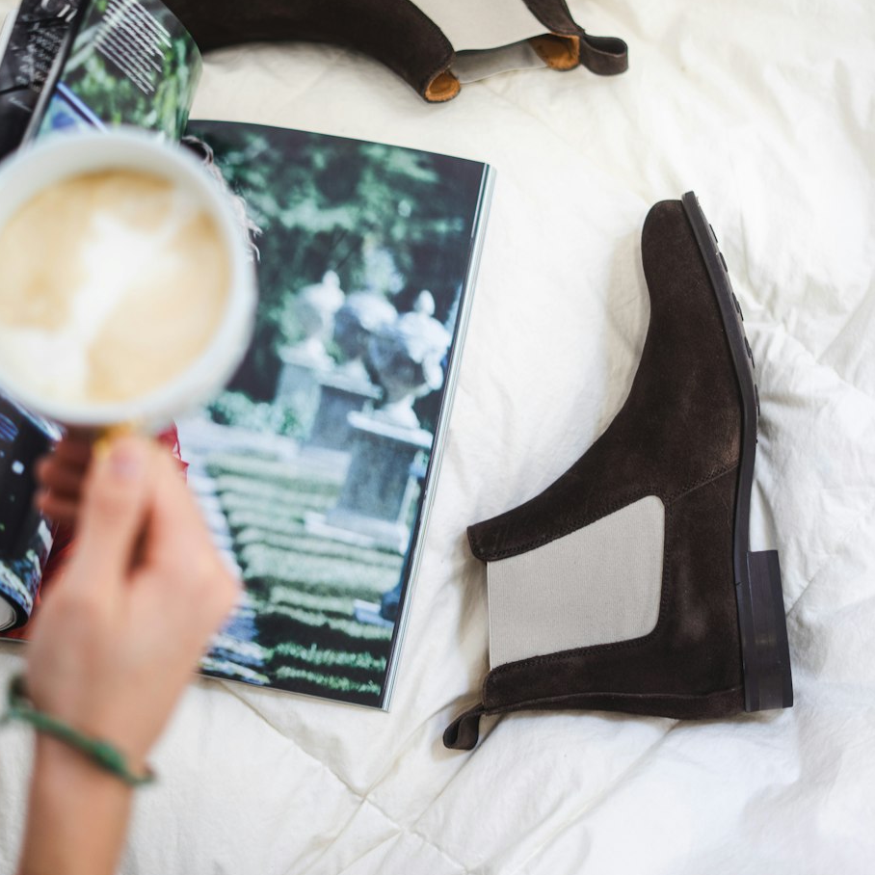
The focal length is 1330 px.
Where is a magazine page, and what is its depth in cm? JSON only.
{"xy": [333, 400], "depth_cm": 72.7}
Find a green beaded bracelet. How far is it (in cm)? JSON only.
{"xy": [69, 734], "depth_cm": 43.2}
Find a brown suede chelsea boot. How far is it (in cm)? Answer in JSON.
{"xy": [649, 530], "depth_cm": 70.0}
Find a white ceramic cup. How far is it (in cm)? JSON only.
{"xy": [76, 165], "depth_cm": 47.1}
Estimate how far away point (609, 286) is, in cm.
76.8
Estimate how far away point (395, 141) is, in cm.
78.9
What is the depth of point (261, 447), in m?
0.72
